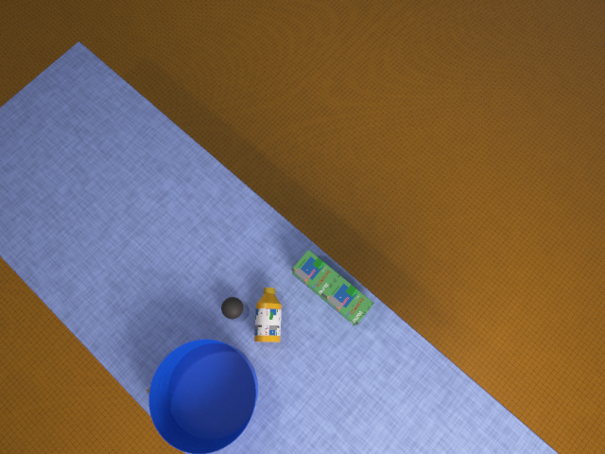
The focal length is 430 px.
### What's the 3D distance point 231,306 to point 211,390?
20.7 cm

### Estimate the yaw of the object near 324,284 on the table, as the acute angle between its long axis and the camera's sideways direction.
40°

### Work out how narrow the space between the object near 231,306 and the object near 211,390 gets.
5.9 cm

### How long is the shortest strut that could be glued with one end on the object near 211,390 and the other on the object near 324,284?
22.2 cm

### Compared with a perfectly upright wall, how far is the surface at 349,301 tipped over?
90°

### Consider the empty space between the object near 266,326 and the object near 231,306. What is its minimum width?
3.2 cm

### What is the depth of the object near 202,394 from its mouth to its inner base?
10.2 cm

